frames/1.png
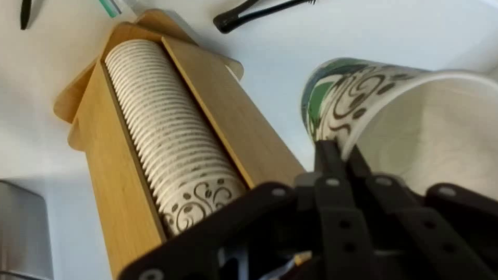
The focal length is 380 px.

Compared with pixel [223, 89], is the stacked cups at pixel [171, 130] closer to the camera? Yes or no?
Yes.
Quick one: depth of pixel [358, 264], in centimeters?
8.2 centimetres.
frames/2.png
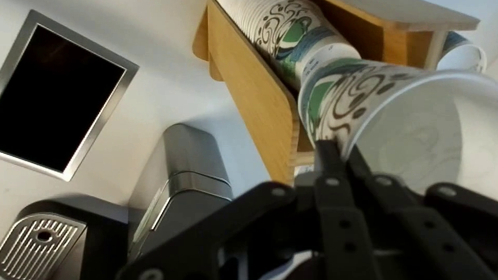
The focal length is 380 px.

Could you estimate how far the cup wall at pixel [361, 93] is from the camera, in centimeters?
16.9 centimetres.
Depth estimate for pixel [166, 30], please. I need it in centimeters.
68.4 centimetres.
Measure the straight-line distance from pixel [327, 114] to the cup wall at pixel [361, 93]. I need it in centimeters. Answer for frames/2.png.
2.2 centimetres.
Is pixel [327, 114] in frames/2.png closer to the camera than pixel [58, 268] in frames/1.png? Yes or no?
Yes.
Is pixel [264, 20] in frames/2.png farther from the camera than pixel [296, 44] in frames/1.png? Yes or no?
No.
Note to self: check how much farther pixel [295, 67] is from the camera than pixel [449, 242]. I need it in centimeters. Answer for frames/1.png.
64.1 centimetres.
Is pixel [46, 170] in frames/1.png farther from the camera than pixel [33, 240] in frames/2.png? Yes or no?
No.
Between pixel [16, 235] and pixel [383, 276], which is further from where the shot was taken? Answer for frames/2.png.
Pixel [16, 235].
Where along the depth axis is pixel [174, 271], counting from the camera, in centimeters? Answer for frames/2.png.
8.9 centimetres.
